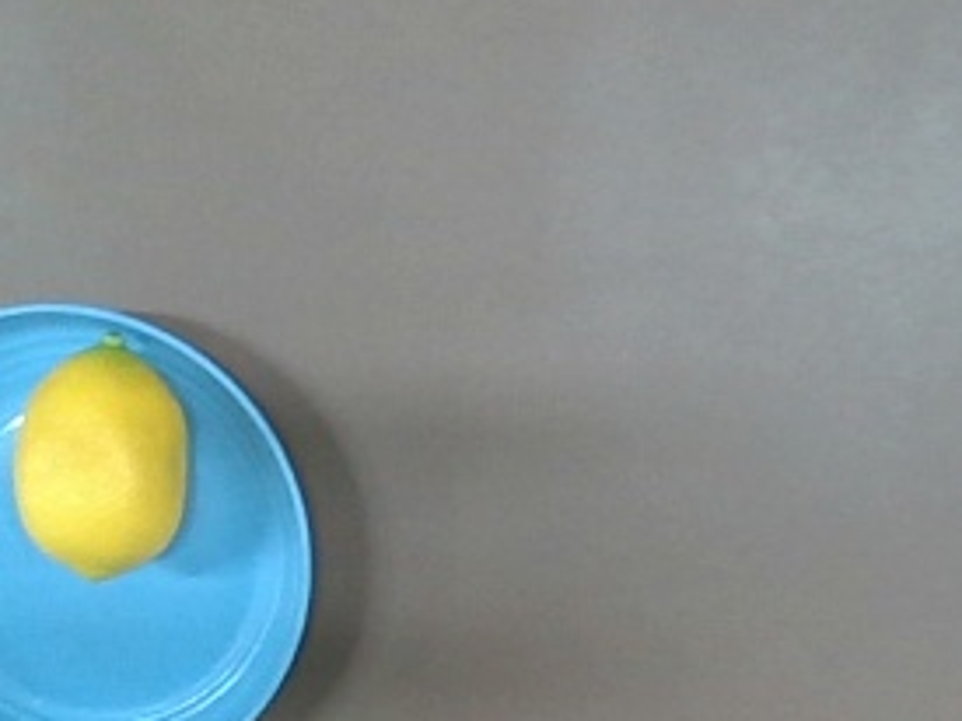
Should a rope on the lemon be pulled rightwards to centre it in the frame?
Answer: yes
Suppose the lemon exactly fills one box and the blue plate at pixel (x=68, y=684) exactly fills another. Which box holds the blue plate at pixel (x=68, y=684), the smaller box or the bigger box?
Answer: the bigger box
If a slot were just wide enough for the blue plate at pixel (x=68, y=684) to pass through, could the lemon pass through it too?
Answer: yes
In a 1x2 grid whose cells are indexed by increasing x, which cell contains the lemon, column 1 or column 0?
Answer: column 0
